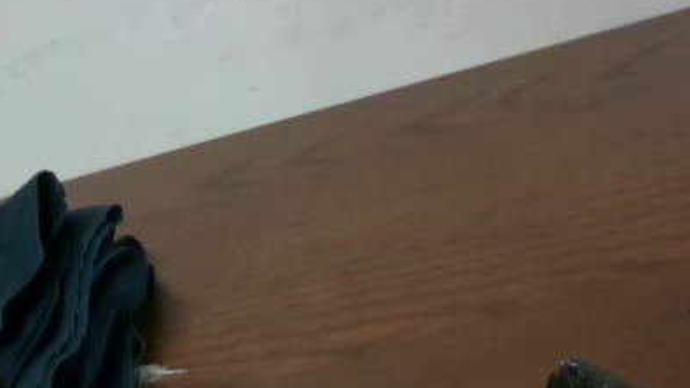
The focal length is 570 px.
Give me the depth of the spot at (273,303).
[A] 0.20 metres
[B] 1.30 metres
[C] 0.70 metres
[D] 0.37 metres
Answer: D
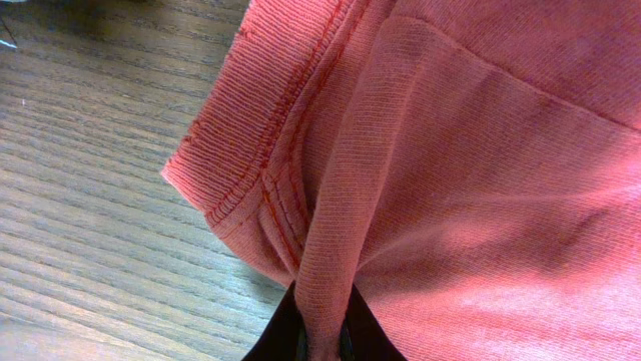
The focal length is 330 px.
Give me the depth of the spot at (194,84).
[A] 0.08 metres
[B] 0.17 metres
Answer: A
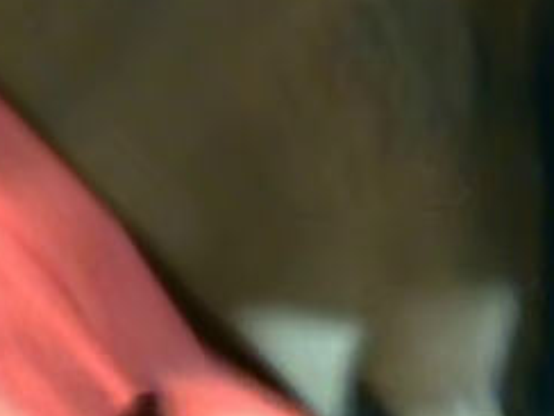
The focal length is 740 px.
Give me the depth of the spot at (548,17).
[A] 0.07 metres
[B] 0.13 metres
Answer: A
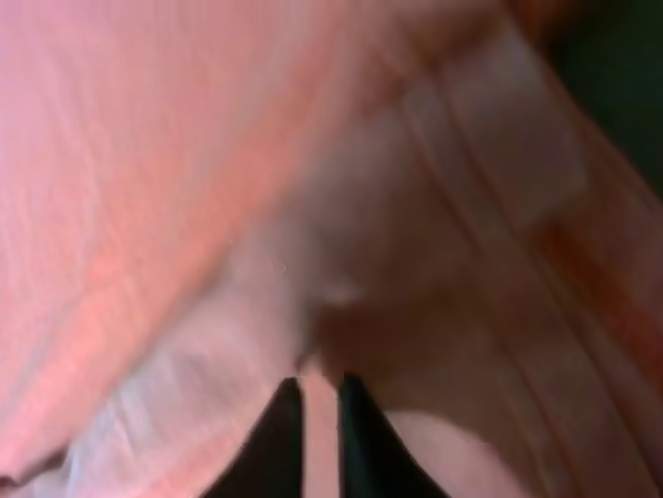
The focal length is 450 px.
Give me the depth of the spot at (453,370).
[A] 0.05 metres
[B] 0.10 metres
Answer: B
